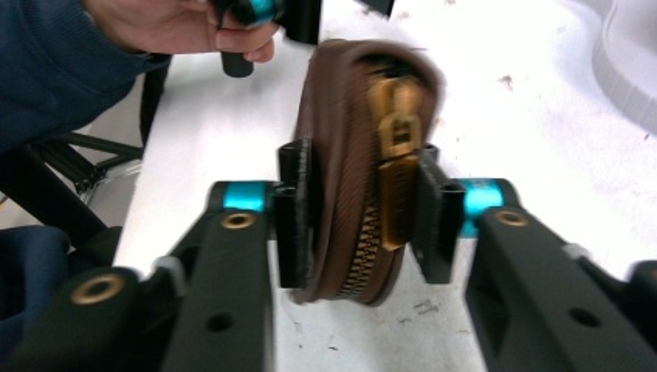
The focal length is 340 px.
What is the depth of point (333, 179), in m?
0.094
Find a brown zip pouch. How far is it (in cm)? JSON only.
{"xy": [372, 93], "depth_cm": 9.6}
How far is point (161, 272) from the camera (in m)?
0.062
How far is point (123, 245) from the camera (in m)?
0.211
